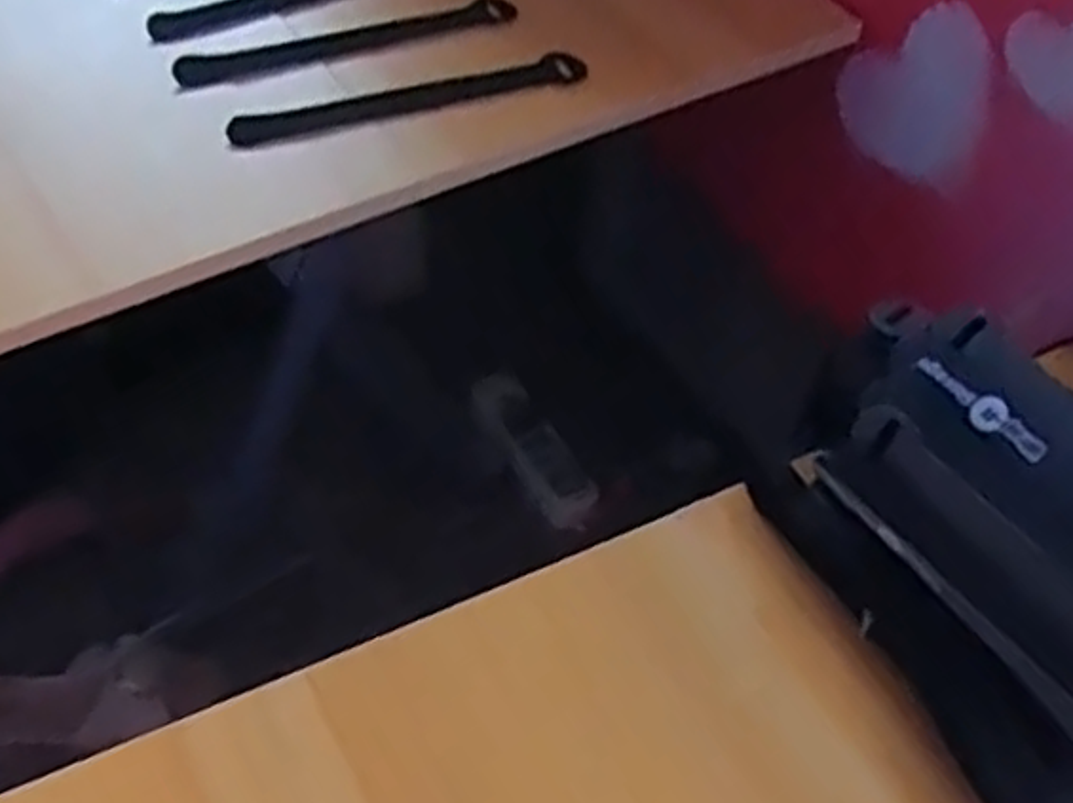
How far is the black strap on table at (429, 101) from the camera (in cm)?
60.4
